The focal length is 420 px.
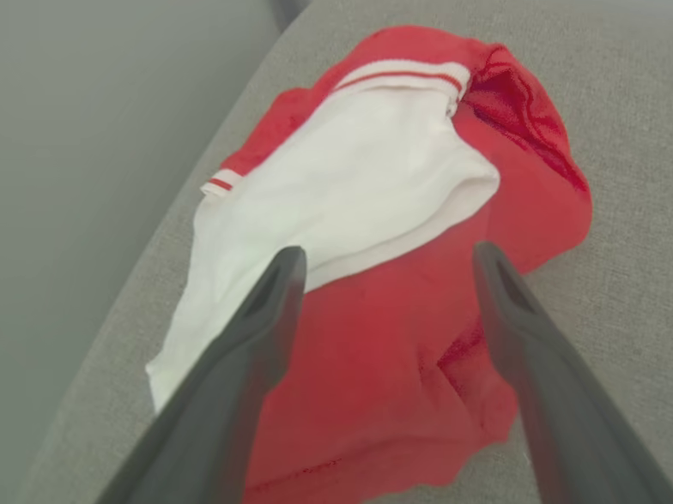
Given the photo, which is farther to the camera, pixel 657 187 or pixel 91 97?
pixel 91 97

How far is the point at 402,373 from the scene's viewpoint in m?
0.141

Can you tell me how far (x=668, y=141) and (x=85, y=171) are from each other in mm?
453

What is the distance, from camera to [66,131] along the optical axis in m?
0.366

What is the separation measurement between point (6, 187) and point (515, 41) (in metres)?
0.393

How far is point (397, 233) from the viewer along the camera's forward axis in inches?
5.78

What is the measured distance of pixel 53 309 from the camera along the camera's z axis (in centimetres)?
42.5

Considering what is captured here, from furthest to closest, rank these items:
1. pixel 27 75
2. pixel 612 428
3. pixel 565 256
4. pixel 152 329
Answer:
pixel 27 75
pixel 152 329
pixel 565 256
pixel 612 428

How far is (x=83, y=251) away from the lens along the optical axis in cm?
42.5

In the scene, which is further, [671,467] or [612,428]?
[671,467]

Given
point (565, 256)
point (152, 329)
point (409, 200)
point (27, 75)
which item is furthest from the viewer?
point (27, 75)

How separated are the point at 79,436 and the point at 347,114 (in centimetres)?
21.3

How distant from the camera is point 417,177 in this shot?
0.508 ft

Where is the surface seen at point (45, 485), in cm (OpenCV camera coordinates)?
(-14.4, 11.7, 23.4)

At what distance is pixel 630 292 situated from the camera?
0.192 metres

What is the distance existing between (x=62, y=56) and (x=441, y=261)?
34.7 cm

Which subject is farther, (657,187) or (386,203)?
(657,187)

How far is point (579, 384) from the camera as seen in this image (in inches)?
2.46

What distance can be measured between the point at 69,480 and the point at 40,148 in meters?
0.248

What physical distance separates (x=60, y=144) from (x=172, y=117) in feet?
0.377

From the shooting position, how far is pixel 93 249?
43.3 centimetres

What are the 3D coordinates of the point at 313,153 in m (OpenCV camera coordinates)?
(-0.010, -0.042, 0.179)

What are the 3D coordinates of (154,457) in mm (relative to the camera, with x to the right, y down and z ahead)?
(-25, 28, 63)
